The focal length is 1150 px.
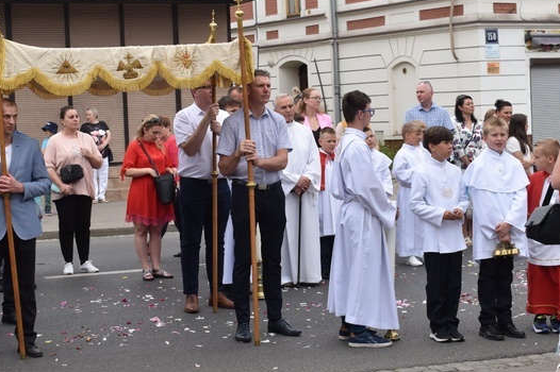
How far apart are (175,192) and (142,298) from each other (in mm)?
1672

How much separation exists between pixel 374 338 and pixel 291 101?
412 centimetres

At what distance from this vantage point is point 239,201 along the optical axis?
915cm

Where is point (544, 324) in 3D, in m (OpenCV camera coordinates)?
(2.11, 1.11, 9.17)

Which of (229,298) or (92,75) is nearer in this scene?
(92,75)

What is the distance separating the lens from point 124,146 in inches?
953

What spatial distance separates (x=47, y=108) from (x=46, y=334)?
14525 millimetres

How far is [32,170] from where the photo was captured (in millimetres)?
8901

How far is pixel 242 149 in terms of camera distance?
8908 mm

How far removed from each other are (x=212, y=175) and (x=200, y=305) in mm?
1330

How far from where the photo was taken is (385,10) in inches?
1299

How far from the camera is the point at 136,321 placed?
10005mm

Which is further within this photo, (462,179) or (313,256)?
(313,256)

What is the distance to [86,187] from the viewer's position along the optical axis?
41.1ft

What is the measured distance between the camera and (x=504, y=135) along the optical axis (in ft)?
29.5

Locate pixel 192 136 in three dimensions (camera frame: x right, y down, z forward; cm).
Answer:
(-75, -42, 979)

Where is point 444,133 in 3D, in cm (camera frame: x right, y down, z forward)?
(129, -41, 899)

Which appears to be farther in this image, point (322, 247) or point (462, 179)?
point (322, 247)

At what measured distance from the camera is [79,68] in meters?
8.88

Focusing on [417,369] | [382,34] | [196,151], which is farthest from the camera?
[382,34]

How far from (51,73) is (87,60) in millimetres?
310

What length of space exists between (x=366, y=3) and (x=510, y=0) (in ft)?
15.4

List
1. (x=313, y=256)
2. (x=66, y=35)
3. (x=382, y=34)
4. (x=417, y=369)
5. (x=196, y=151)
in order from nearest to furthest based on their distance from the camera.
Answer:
(x=417, y=369) → (x=196, y=151) → (x=313, y=256) → (x=66, y=35) → (x=382, y=34)
